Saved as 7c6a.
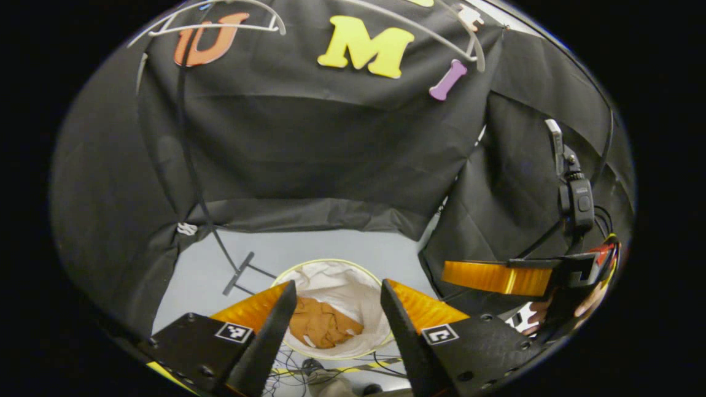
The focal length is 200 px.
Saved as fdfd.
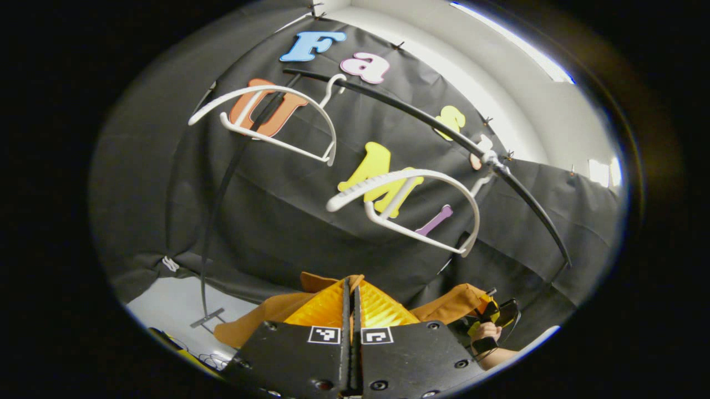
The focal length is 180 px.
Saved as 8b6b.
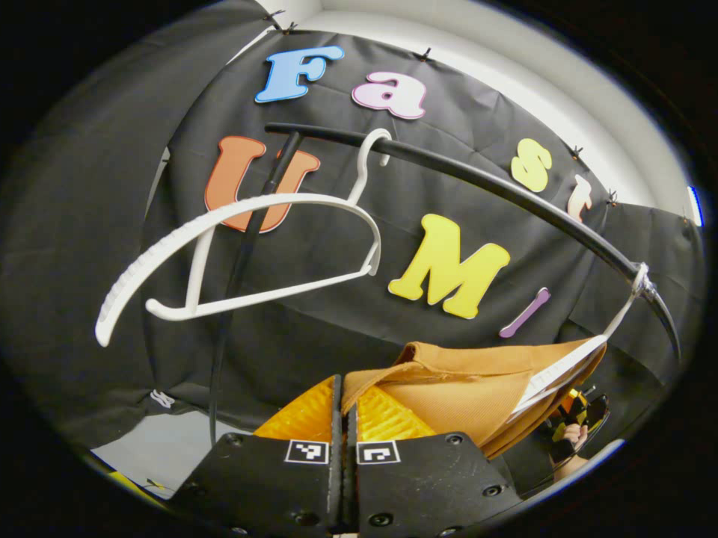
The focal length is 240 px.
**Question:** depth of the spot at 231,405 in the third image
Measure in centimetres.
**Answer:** ~80.4 centimeters

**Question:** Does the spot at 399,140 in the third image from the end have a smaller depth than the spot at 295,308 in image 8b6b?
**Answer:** No

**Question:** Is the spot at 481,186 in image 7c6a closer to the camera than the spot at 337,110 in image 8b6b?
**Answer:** No

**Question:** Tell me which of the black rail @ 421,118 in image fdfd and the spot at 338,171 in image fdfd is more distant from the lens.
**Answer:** The spot at 338,171 in image fdfd

